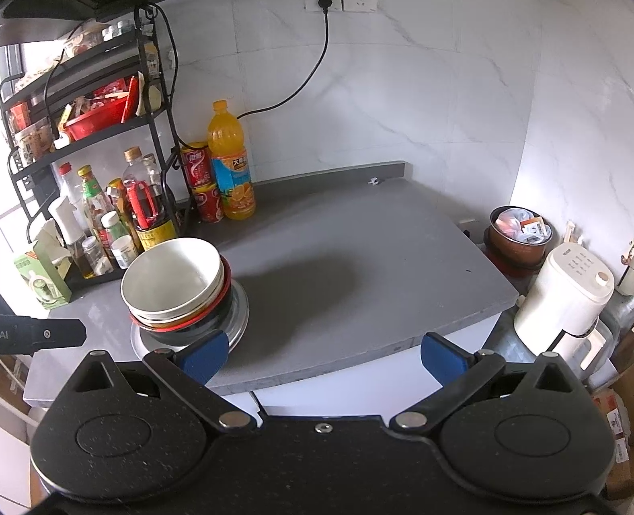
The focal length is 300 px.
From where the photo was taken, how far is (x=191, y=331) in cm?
33.3

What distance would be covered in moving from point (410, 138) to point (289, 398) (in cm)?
69.2

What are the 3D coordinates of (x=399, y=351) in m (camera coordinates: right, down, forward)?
(0.125, 0.143, 0.432)

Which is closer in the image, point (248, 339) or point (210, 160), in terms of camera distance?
point (248, 339)

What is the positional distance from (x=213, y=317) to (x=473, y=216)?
96.6cm

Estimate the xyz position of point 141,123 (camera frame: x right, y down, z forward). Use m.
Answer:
(-0.284, -0.218, 0.394)

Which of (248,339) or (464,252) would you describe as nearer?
(248,339)

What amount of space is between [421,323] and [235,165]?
458 millimetres

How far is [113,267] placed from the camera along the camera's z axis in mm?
534

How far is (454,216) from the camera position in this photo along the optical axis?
963 mm

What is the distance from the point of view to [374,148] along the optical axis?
73.9 centimetres

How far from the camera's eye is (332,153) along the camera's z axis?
0.713 meters

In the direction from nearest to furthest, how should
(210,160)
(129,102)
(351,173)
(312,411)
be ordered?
(129,102) < (312,411) < (210,160) < (351,173)

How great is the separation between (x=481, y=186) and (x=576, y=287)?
0.544 m

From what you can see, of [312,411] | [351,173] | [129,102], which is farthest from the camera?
[351,173]

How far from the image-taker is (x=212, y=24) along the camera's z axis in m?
0.445

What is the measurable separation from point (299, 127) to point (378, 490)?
0.701 m

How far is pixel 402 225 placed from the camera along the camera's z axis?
0.637m

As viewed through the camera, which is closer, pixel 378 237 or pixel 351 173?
pixel 378 237

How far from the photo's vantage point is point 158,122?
0.546 metres

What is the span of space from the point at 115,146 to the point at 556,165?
3.987ft

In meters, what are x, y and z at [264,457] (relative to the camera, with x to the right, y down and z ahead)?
(-0.010, 0.036, 0.046)

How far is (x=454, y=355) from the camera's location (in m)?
0.097
